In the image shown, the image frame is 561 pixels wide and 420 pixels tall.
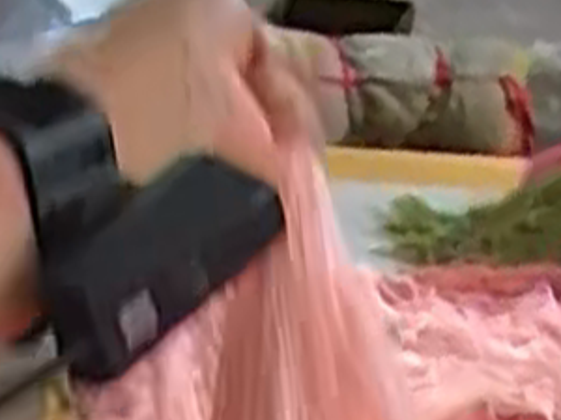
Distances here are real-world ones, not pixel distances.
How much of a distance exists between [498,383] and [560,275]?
0.29 m

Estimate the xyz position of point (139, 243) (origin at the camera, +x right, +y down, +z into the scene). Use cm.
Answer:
(-3.6, 0.9, 37.7)

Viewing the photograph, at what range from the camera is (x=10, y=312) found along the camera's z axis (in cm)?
37.5

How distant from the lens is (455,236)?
98.8 cm

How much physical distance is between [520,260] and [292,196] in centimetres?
47.8

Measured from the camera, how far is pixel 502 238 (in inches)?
37.85

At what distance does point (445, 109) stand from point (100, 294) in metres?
1.91

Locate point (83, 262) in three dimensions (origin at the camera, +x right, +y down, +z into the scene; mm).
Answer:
(-50, 13, 372)

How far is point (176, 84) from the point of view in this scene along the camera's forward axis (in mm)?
462

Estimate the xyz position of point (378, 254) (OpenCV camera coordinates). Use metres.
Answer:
(0.067, 0.031, 1.035)

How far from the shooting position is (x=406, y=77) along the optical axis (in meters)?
2.41

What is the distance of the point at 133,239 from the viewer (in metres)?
0.38

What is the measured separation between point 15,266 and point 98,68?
0.296 ft

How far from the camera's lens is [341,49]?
227.3 centimetres

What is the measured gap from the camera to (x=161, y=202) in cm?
38.1

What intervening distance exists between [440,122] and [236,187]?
190.8 centimetres

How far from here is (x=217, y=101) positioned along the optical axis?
474mm
